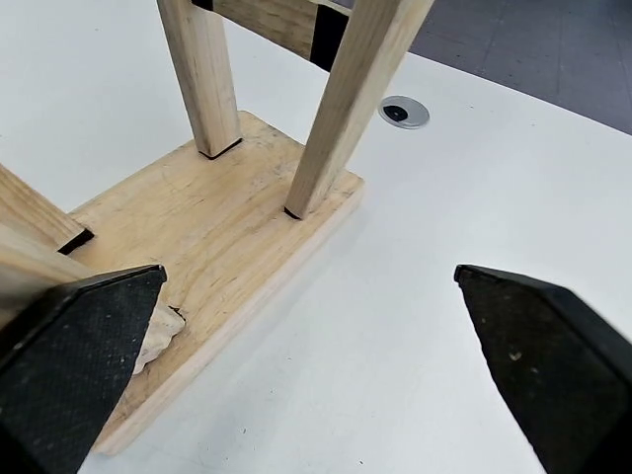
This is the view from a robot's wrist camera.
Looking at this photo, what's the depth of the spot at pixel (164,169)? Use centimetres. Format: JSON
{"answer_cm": 22.9}
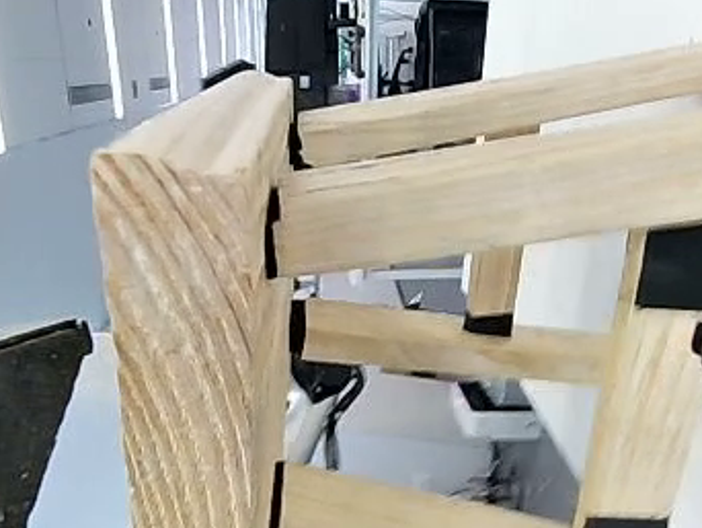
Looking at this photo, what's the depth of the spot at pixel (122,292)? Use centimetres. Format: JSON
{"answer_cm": 10.8}
